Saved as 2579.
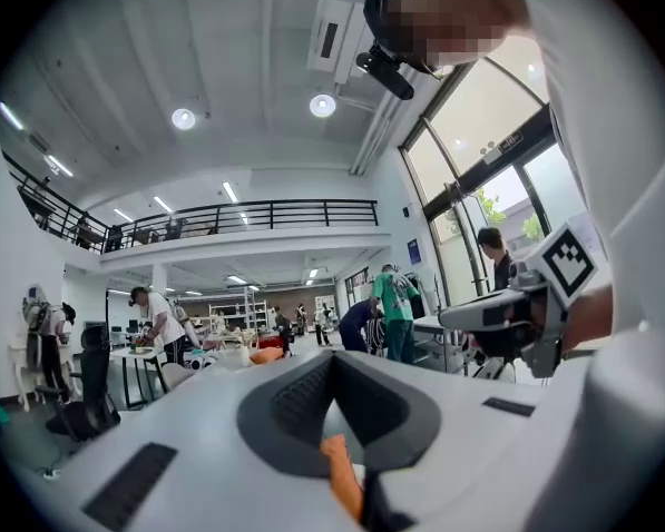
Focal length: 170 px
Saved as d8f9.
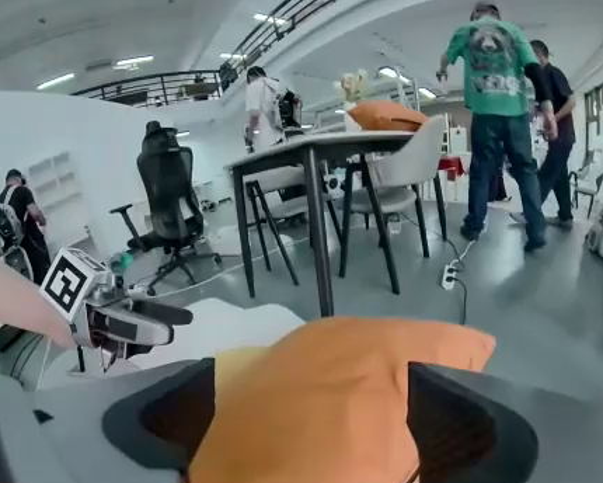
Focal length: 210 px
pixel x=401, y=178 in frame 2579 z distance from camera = 3.20m
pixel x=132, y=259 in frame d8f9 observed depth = 2.79m
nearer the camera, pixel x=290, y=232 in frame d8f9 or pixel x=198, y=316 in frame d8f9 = pixel x=198, y=316 in frame d8f9
